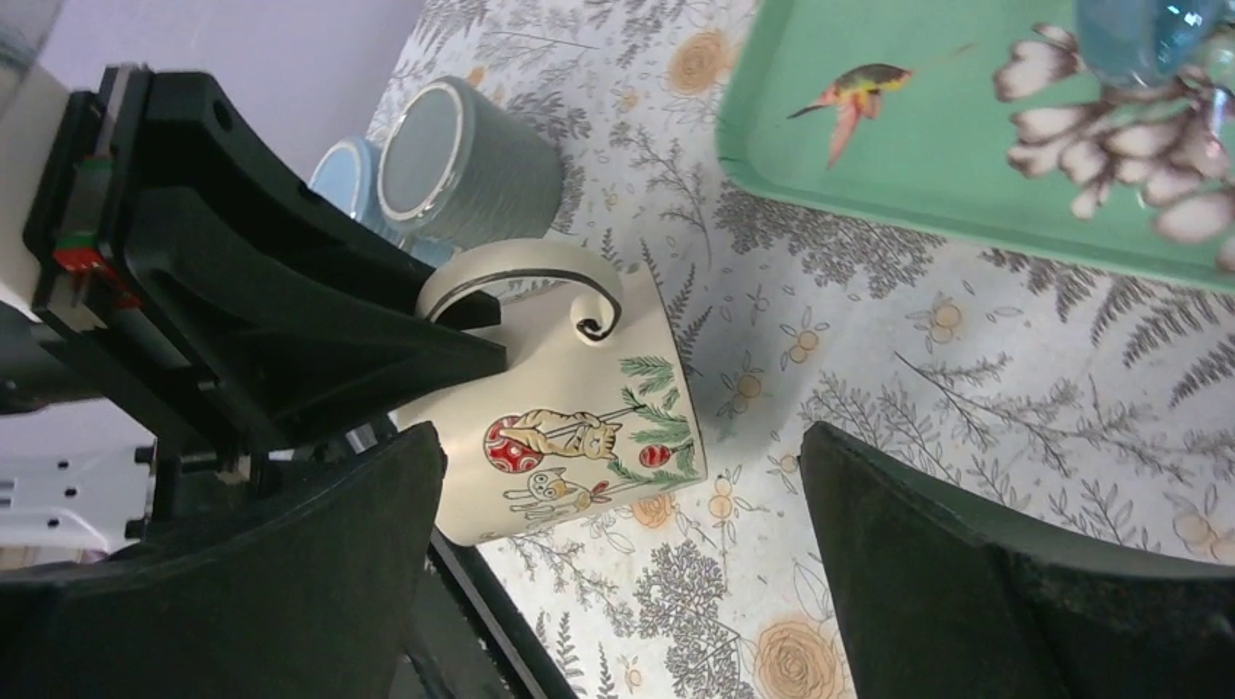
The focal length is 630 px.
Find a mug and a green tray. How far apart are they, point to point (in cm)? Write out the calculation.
Mug: at (568, 433), depth ≈ 23.4 cm
Green tray: at (924, 175), depth ≈ 27.2 cm
Difference across the image ≈ 18.5 cm
Depth difference = 27.2 − 23.4 = 3.8 cm
Straight-line distance = √(difference across the image² + depth difference²) = √(18.5² + 3.8²) = 18.9 cm
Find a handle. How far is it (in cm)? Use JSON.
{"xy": [520, 258], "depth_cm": 19.7}
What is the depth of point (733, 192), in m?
0.340
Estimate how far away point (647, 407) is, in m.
0.234
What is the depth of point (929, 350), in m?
0.263
